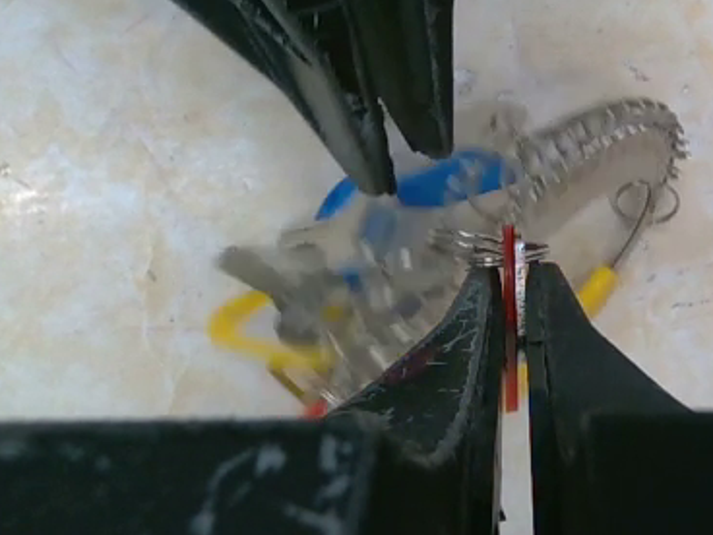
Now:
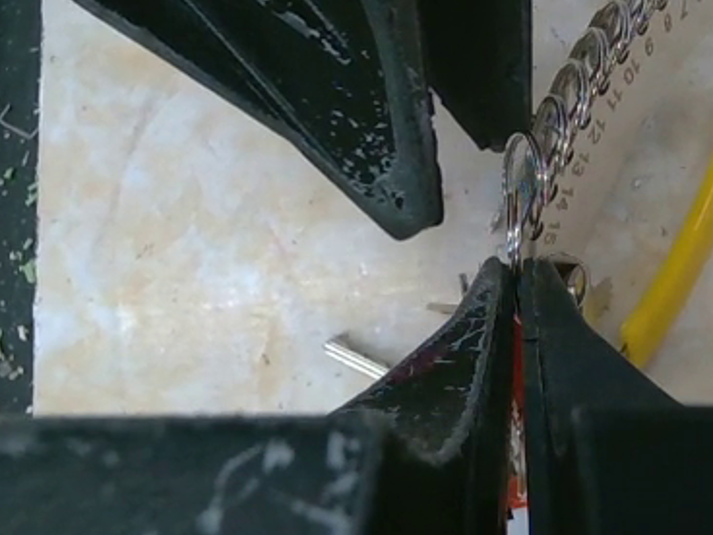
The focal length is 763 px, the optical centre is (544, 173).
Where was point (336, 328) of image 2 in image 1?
[223, 242]
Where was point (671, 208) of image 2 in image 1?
[530, 121]
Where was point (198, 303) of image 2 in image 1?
[69, 224]
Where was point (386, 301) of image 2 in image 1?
[272, 213]
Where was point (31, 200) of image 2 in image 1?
out of view
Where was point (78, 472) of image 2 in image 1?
on the gripper
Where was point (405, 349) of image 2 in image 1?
[294, 257]
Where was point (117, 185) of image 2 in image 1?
out of view
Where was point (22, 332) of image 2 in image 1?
out of view
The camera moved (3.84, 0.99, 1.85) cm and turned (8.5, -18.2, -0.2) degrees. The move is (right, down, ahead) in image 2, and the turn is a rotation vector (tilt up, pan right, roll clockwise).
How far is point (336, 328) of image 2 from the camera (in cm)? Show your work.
Match in image 1: (223, 242)
Lens distortion: small
Corrected for the turn = (223, 242) rotated by (-8.5, 18.2, 0.2) degrees = (478, 349)
Shift in x = 478 − 336 = 142 px
Pixels from centre = 478 − 544 = -66 px
Depth = (focal length × move right − pixels from centre × move ahead) / shift = (763 × 3.84 − (-66) × 1.85) / 142 = (2929.92 − (-122.1)) / 142 = 3052.02 / 142 = 21.5 cm
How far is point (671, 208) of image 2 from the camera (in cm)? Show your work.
Match in image 1: (530, 121)
Lens distortion: small
Corrected for the turn = (530, 121) rotated by (-8.5, 18.2, 0.2) degrees = (780, 236)
Shift in x = 780 − 671 = 109 px
Pixels from centre = 780 − 544 = 236 px
Depth = (focal length × move right − pixels from centre × move ahead) / shift = (763 × 3.84 − 236 × 1.85) / 109 = (2929.92 − 436.6) / 109 = 2493.32 / 109 = 22.9 cm
